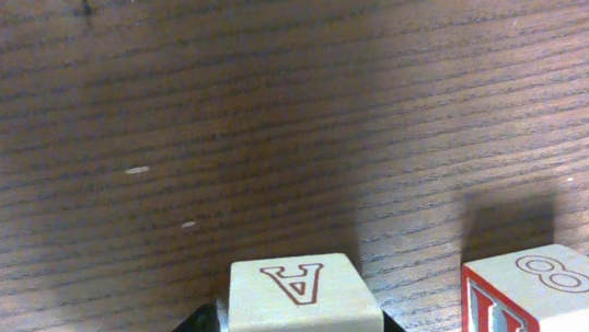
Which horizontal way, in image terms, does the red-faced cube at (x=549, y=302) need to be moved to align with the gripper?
left

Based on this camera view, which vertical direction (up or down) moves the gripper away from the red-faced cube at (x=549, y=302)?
down

